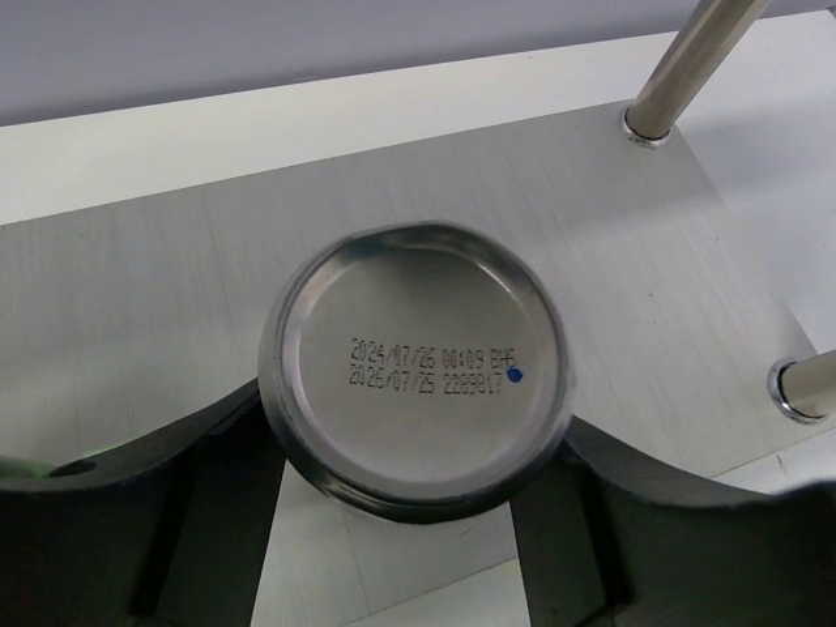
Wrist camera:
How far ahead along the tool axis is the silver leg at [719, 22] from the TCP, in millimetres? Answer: I'd say 156 millimetres.
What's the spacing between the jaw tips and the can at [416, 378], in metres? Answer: Something like 0.066 metres.
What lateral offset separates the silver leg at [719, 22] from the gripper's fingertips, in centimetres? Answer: About 13.4 centimetres right.
